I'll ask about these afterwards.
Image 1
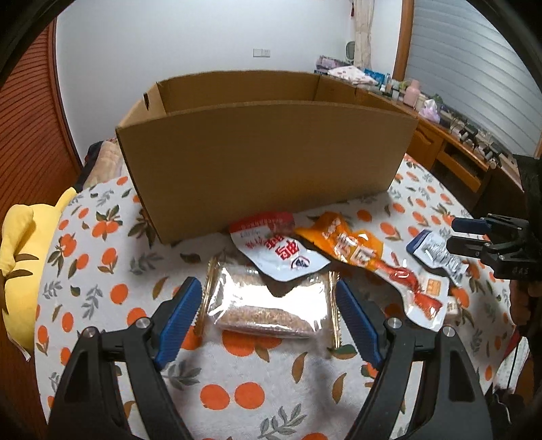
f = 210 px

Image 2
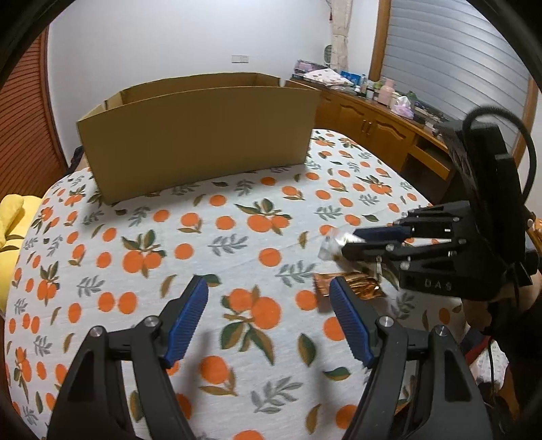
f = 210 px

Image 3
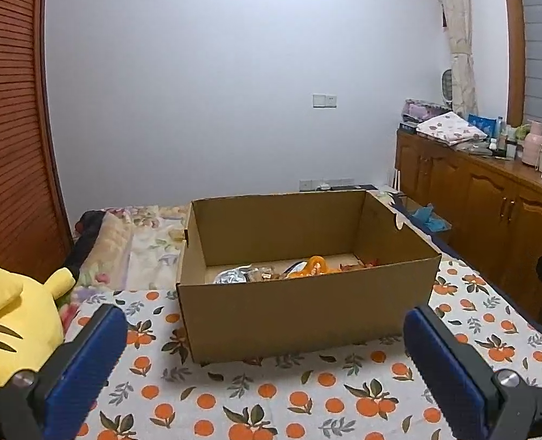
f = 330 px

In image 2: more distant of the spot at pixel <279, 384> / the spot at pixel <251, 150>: The spot at pixel <251, 150>
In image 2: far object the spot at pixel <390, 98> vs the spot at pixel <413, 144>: The spot at pixel <390, 98>
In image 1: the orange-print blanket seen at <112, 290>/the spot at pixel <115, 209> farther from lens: The spot at pixel <115, 209>
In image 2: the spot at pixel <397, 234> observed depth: 16.2 cm
